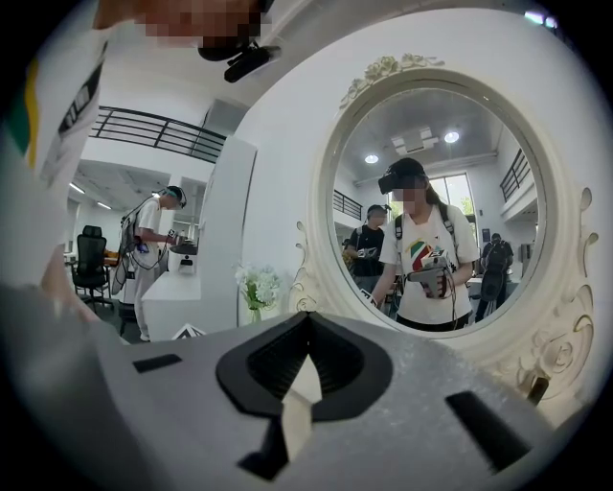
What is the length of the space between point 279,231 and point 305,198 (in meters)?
0.178

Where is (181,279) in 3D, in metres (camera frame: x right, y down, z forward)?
(-1.246, 0.374, 1.139)

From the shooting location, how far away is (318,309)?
324 millimetres

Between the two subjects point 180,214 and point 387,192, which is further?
point 180,214

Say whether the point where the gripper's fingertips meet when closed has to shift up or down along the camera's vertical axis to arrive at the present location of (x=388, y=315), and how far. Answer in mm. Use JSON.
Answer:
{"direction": "down", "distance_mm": 88}

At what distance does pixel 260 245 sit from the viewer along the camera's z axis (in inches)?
26.83

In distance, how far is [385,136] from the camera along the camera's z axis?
0.286 metres

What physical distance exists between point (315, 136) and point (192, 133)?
180.35 inches

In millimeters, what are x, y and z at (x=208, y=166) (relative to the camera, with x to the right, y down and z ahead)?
(-2334, -1768, 2782)

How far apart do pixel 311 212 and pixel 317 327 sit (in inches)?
12.33

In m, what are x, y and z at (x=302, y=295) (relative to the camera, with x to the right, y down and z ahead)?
(-0.015, 0.149, 0.384)

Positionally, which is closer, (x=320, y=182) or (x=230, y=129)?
(x=320, y=182)

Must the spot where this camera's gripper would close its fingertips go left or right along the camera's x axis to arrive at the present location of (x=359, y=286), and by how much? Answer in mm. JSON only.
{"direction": "right", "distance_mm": 118}

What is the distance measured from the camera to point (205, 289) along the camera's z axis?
780mm

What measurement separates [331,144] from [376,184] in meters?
0.178

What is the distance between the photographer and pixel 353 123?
34.1 centimetres

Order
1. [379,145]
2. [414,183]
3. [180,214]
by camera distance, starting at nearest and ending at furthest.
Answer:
1. [414,183]
2. [379,145]
3. [180,214]

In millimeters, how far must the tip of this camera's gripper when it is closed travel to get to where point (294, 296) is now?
318

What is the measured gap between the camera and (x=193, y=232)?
280.0cm

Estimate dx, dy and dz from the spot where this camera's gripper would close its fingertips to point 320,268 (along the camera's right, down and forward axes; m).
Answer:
(0.036, 0.010, 0.222)

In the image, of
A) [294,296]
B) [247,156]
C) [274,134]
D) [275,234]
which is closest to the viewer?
[294,296]

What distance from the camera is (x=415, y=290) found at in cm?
21.8

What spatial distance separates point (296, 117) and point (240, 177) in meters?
0.570

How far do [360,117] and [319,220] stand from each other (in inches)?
13.07

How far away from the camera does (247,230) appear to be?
870mm

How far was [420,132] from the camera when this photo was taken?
225 millimetres

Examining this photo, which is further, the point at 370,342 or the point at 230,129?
the point at 230,129
